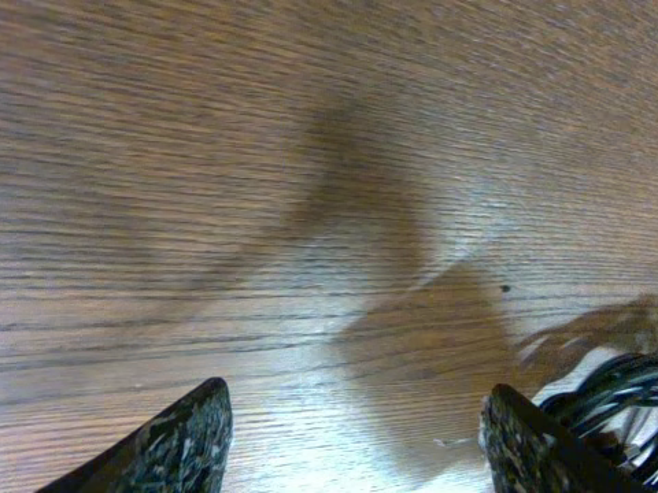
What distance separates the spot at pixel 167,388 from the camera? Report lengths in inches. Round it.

The camera is 5 inches from the spot at pixel 167,388.

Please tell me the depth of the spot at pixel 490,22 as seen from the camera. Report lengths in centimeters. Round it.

Roughly 11 centimeters from the viewpoint.

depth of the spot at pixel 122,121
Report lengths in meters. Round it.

Roughly 0.09 meters from the viewpoint.

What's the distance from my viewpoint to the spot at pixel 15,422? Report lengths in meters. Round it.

That's 0.12 meters.

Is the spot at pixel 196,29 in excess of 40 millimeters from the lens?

yep

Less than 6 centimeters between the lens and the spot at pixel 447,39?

nope

